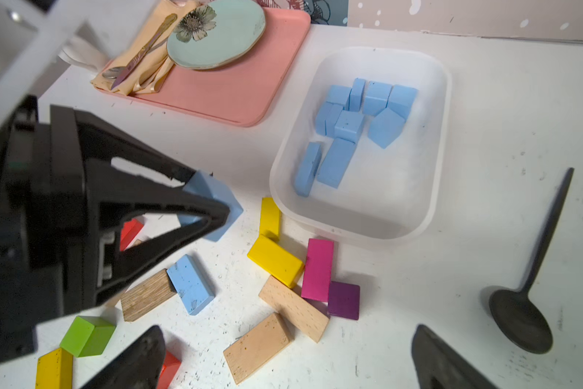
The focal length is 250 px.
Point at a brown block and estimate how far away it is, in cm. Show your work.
Position in the image: (145, 296)
Edge pixels: (122, 311), (170, 281)
Apparent size = √((170 - 122)² + (311 - 281)²) = 57 px
Actual size ≈ 6.2 cm
Distance from the camera = focal length × actual size / apparent size = 250 × 6.2 / 57 = 27.2 cm
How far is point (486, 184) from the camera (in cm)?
29.1
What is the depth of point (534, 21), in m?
0.376
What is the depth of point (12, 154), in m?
0.088
